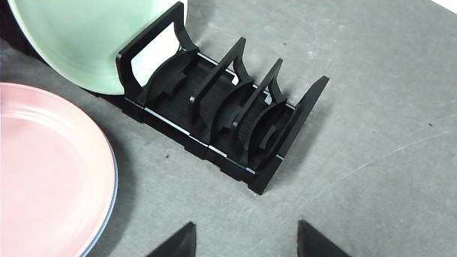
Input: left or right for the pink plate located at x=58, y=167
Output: Left
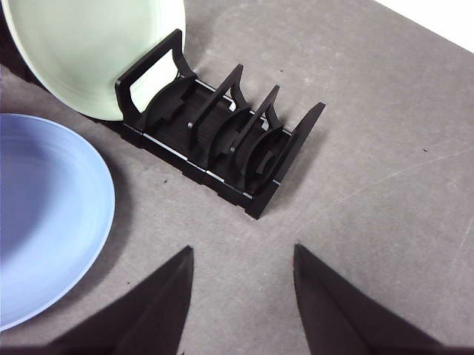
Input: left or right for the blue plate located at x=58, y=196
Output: Left
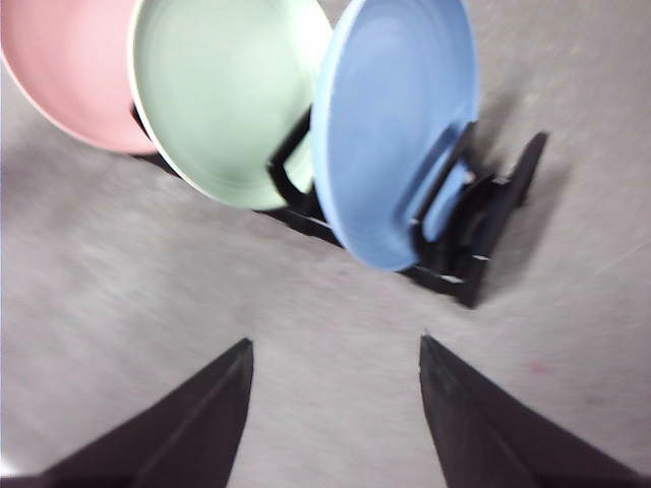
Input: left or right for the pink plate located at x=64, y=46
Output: Left
